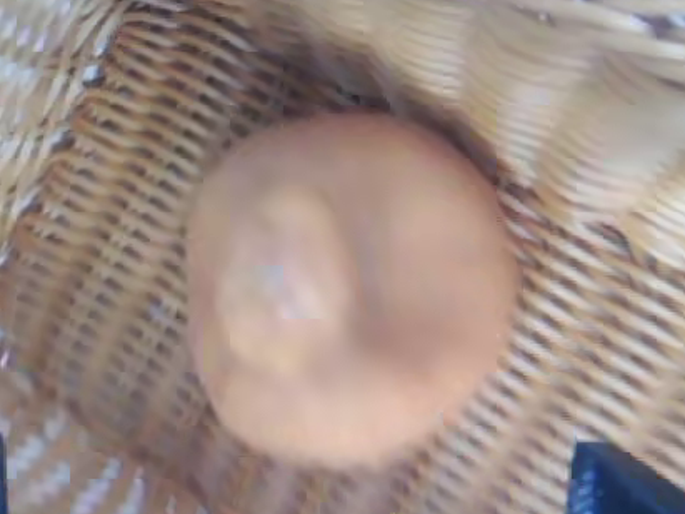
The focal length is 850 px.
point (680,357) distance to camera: 217 mm
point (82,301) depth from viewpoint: 243 mm
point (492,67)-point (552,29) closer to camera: Point (552,29)
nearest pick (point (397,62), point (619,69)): Point (619,69)
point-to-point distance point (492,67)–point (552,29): 25 mm
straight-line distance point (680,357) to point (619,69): 95 mm
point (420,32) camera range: 176 mm
